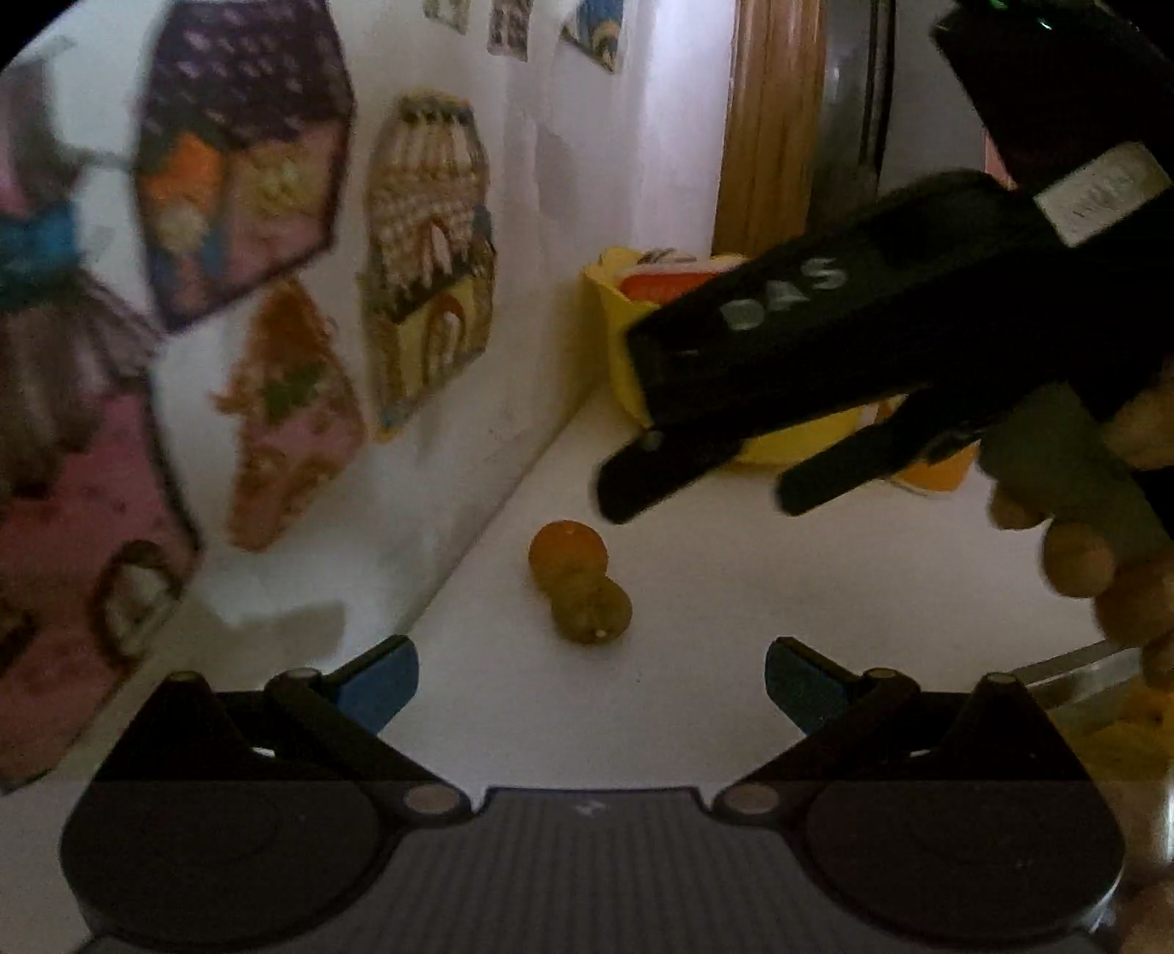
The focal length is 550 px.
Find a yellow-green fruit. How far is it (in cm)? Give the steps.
Position in the image: (593, 609)
Edges: (552, 609), (632, 609)
Span in pixels = 632 - 552 = 80 px
Physical span ~ 3.0 cm
Depth = focal length * physical span / span in pixels = 550 * 3.0 / 80 = 20.6 cm
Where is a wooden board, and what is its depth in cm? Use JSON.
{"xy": [771, 118], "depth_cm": 32.8}
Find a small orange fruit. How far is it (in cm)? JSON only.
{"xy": [566, 549], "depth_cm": 21.2}
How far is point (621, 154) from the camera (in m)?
0.335
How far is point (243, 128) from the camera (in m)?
0.063
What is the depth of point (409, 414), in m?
0.157
